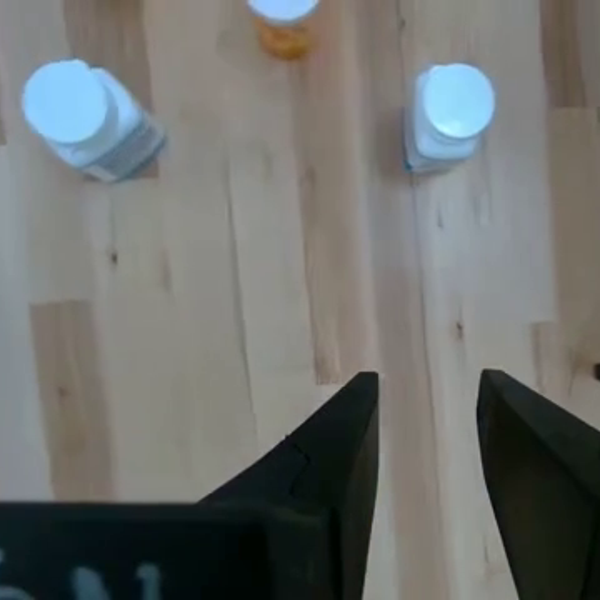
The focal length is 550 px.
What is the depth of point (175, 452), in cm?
36.1
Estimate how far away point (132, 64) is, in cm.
33.9
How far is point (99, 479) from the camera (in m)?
0.356
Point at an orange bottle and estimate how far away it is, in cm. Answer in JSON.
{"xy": [284, 34], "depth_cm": 31.3}
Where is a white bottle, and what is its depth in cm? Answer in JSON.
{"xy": [84, 114], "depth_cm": 26.2}
